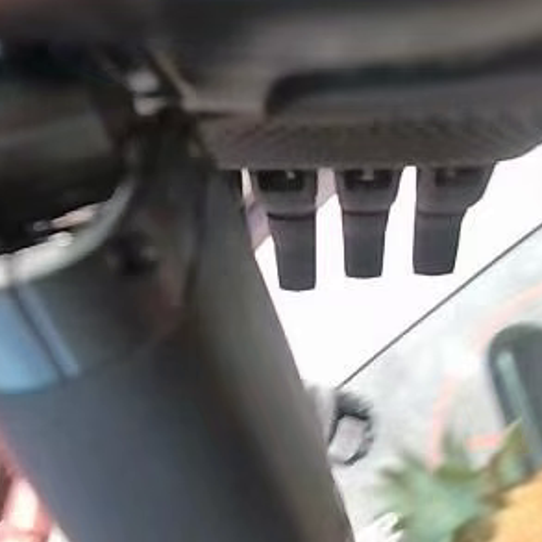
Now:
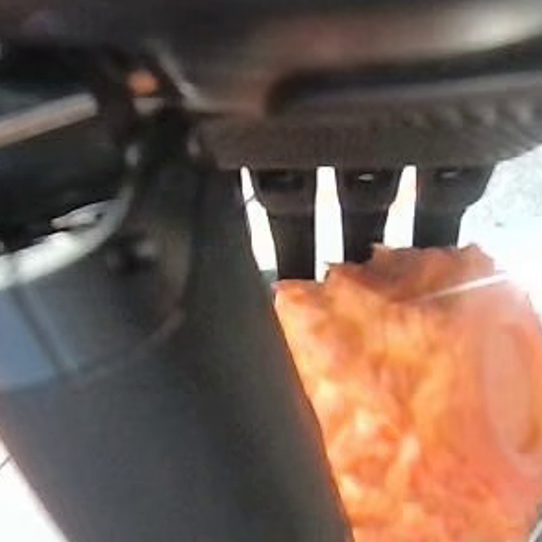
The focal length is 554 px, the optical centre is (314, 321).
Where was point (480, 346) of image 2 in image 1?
out of view
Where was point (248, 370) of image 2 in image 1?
on the gripper
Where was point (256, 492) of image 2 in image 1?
on the gripper
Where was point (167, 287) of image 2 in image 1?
on the gripper
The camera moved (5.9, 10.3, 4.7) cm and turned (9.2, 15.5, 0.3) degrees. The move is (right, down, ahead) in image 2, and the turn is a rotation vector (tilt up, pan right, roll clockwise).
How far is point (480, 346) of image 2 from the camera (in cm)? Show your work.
Match in image 1: out of view, so can't triangulate
Depth ≈ 11.1 cm
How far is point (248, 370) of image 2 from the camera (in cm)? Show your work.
Match in image 1: it moves with the camera, so can't triangulate
Depth ≈ 6.4 cm
